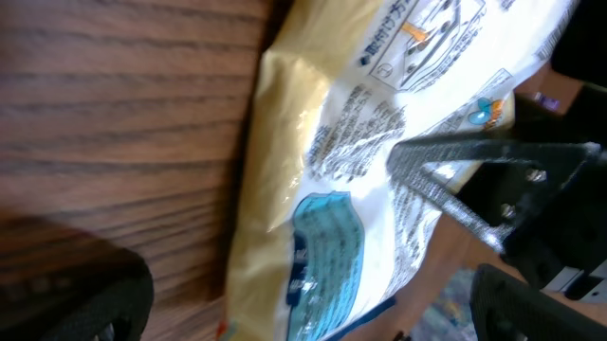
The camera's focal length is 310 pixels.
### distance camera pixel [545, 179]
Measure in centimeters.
13.7 centimeters.

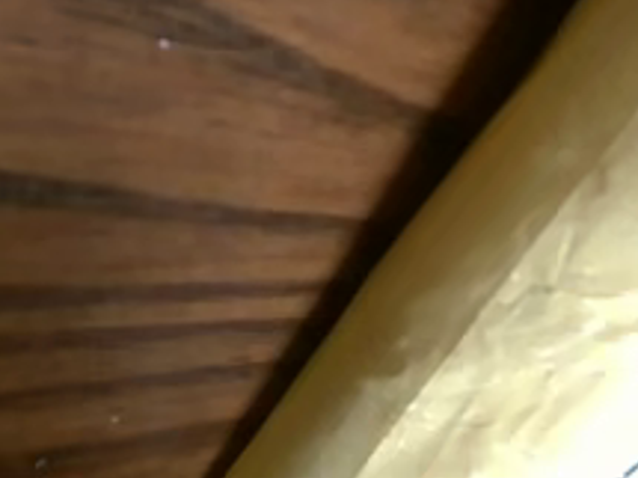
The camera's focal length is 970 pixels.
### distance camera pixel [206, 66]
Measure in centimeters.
6.2 centimeters.

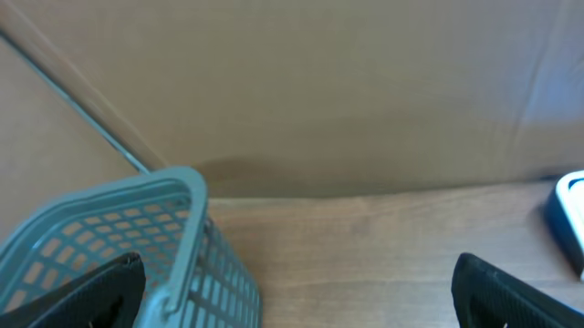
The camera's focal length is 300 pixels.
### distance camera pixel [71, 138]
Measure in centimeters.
57.9 centimeters.

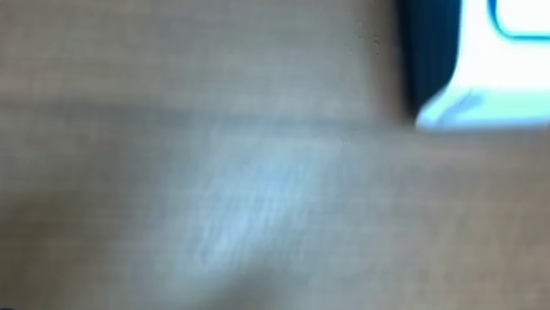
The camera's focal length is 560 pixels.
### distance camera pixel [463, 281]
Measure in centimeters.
26.5 centimeters.

